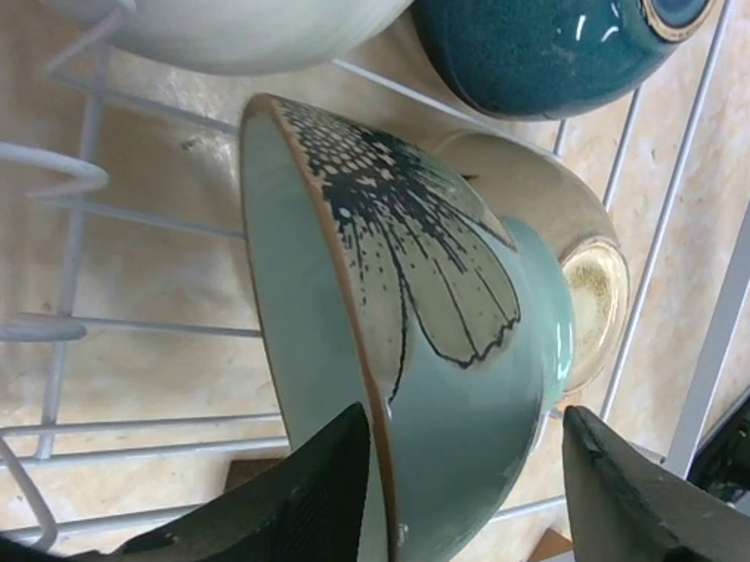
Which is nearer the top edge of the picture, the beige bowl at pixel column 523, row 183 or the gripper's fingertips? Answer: The beige bowl at pixel column 523, row 183.
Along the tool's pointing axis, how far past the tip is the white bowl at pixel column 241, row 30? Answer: 3.8 cm.
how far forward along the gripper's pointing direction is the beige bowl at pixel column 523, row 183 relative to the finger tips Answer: 9.5 cm.
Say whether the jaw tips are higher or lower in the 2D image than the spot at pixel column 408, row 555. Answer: Higher.
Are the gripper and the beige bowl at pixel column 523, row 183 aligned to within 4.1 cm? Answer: Yep.
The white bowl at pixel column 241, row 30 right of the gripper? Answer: Nope.
